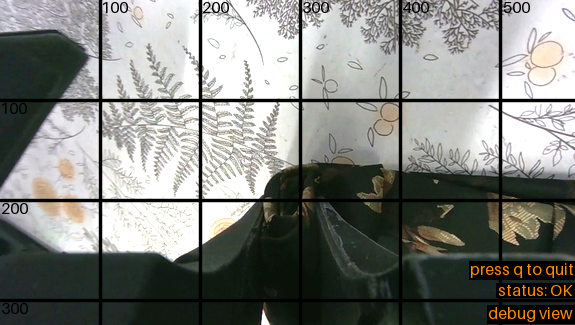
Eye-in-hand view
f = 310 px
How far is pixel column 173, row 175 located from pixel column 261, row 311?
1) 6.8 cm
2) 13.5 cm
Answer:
2) 13.5 cm
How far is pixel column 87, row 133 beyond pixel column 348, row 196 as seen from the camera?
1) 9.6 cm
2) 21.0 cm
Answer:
1) 9.6 cm
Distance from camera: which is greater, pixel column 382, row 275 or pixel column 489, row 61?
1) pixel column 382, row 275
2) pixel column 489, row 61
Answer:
2) pixel column 489, row 61
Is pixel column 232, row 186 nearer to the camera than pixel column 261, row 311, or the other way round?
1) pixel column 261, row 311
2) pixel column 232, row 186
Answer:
1) pixel column 261, row 311
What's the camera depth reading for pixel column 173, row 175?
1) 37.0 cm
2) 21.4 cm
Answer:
2) 21.4 cm
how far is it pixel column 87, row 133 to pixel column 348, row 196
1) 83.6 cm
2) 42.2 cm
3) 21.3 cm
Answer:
3) 21.3 cm
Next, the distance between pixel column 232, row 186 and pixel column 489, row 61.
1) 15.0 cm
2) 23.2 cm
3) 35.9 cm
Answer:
1) 15.0 cm
